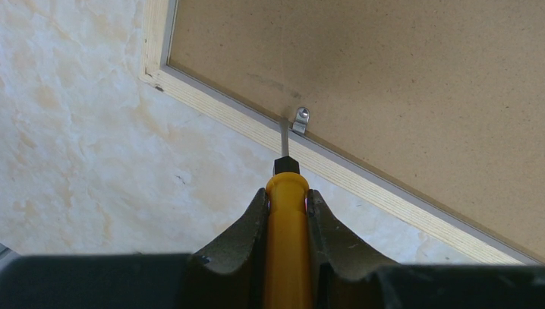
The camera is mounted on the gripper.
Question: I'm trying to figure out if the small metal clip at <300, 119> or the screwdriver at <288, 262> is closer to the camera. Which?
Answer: the screwdriver

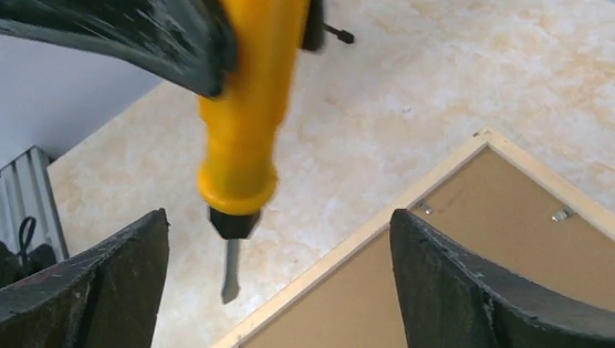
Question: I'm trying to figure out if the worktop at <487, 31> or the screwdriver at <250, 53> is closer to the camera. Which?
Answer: the screwdriver

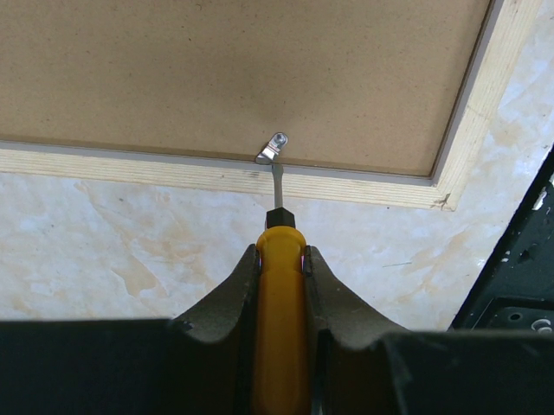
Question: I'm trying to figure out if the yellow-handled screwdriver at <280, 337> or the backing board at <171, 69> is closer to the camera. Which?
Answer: the yellow-handled screwdriver

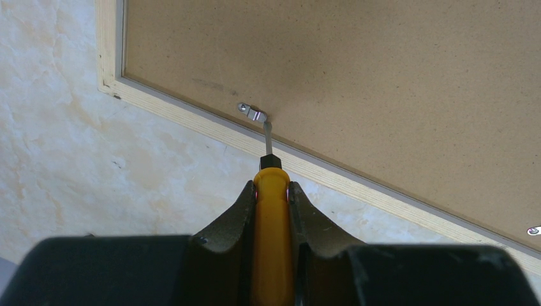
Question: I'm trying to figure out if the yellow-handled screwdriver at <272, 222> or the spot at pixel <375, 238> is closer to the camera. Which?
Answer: the yellow-handled screwdriver at <272, 222>

